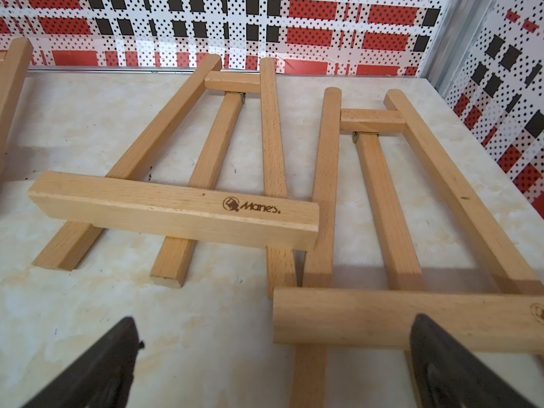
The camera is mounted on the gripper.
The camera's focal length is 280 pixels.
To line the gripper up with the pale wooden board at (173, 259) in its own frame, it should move 66 millimetres left and 44 millimetres down.
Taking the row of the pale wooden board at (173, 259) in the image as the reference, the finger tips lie below it.
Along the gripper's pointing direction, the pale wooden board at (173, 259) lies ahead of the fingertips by 83 millimetres.
